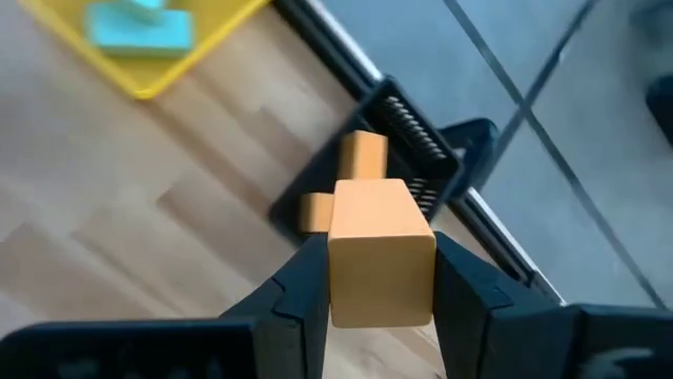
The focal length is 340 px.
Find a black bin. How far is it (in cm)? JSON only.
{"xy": [424, 163], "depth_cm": 33.2}
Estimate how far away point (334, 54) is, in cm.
29.9
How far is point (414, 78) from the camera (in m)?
1.166
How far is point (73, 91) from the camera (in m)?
0.225
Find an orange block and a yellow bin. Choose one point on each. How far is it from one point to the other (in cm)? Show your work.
Orange block: at (382, 243), depth ≈ 8.9 cm
Yellow bin: at (143, 75), depth ≈ 24.3 cm
Gap across the image ≈ 18.2 cm
Depth gap = 24.3 − 8.9 = 15.4 cm
Straight-line distance = √(gap across the image² + depth gap²) = √(18.2² + 15.4²) = 23.8 cm
